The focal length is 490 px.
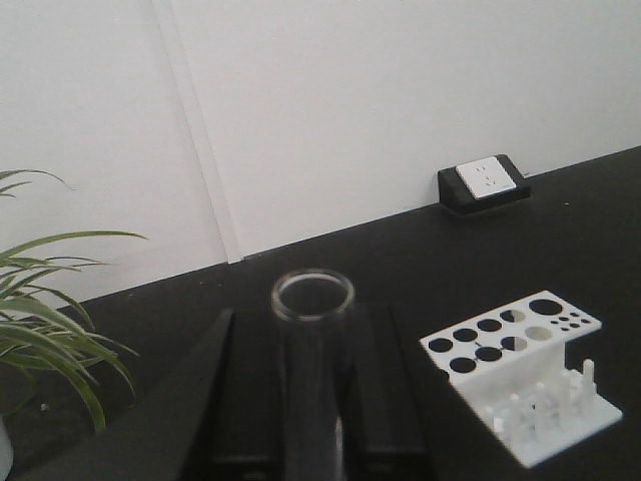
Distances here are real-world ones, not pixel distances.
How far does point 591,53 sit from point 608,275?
0.530 m

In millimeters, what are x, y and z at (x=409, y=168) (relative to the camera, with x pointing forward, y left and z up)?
(980, -196, 97)

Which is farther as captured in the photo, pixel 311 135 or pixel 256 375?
pixel 311 135

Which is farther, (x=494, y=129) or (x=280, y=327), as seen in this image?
(x=494, y=129)

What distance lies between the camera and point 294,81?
0.865m

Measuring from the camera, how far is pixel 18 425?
2.035 feet

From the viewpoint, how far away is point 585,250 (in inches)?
30.17

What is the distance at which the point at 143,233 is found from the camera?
34.72 inches

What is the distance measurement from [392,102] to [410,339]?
868 mm

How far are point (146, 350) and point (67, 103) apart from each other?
403 mm

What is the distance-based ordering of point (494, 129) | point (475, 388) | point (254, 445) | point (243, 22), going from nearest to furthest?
point (254, 445) → point (475, 388) → point (243, 22) → point (494, 129)

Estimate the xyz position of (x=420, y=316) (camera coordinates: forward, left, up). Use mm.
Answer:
(689, -153, -137)

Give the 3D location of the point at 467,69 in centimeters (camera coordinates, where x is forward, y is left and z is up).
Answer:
(94.2, -29.7, 28.0)

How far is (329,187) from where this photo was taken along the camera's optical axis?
94.9 centimetres

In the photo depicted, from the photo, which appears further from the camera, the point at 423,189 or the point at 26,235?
the point at 423,189

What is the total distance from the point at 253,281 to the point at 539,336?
49.0cm

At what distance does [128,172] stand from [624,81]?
100.8cm

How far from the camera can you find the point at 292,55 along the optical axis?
850mm

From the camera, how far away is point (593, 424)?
0.472m

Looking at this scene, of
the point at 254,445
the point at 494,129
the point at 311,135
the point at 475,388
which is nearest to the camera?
the point at 254,445

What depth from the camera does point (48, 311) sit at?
47.7 cm

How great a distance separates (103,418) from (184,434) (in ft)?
1.997

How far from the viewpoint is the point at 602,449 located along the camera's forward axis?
45.3 cm
